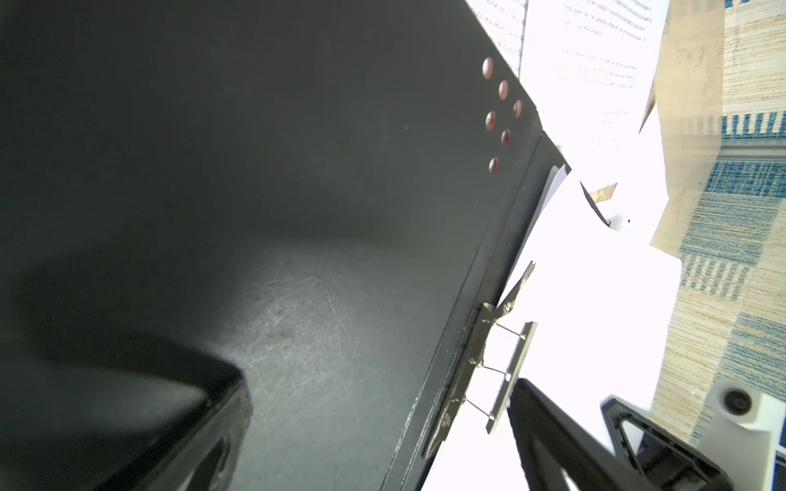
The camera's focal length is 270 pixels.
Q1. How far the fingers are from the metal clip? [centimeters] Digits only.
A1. 9.7

